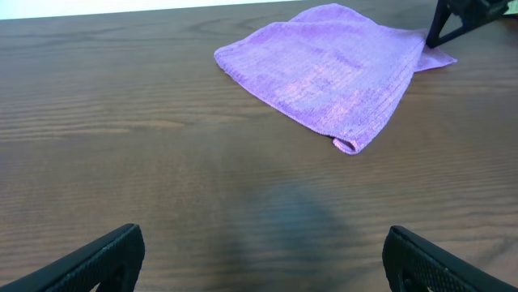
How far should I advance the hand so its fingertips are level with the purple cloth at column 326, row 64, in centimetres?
33.1

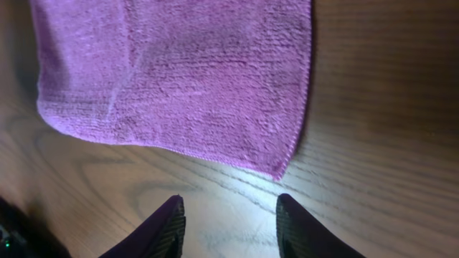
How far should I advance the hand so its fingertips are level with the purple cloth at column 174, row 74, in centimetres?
9.4

